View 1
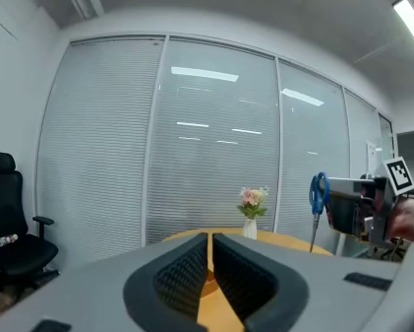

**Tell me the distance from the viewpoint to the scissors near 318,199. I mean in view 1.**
roughly 9.6 in

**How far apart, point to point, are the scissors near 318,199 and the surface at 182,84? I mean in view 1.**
roughly 47.8 in

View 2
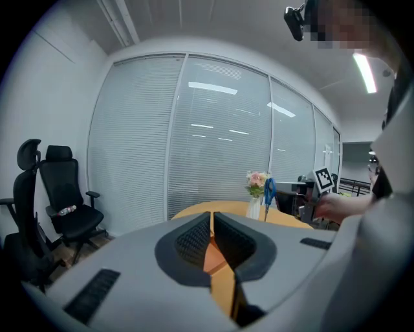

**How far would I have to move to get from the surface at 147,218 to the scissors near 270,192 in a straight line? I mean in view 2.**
roughly 46.0 in

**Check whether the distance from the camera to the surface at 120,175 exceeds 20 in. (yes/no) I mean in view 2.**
yes

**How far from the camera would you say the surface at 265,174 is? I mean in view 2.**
roughly 18.7 in

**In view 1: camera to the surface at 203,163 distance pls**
roughly 44.8 in

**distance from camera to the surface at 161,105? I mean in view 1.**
roughly 43.0 in

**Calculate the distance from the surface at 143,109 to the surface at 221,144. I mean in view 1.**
roughly 26.5 in

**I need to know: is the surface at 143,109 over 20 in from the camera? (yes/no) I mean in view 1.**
yes

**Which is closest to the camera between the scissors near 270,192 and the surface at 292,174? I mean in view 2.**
the scissors near 270,192

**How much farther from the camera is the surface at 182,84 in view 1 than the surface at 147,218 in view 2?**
8.9 in

